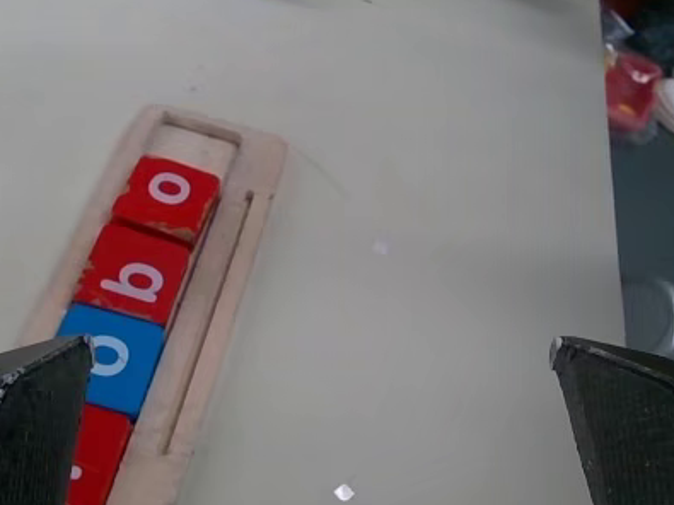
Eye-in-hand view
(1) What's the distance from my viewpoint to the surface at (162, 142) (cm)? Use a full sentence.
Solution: The distance from the camera to the surface at (162, 142) is 25.7 cm.
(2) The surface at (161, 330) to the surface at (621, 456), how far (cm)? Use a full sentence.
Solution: Measured point to point, the surface at (161, 330) and the surface at (621, 456) are 15.1 cm apart.
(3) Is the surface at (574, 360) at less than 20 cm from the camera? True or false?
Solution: true
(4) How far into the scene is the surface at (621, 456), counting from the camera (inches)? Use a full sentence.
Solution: The z-distance from the camera to the surface at (621, 456) is 3.3 in.
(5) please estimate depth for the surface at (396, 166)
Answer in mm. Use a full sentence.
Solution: From the lens, the surface at (396, 166) is about 282 mm away.
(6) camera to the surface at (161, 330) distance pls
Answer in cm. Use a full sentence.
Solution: From where the picture was taken, the surface at (161, 330) is about 20.6 cm away.
